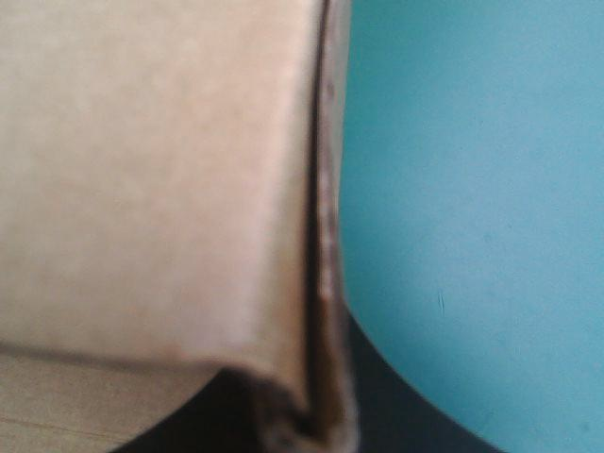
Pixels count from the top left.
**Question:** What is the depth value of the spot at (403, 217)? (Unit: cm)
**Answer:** 23.2cm

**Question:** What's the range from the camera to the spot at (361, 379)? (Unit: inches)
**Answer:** 3.2in

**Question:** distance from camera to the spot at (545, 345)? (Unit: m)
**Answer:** 0.202m

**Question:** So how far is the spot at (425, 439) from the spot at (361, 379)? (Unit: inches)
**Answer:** 0.7in

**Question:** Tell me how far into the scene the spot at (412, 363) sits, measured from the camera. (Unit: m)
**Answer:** 0.213m

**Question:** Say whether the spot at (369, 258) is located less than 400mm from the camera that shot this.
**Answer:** yes

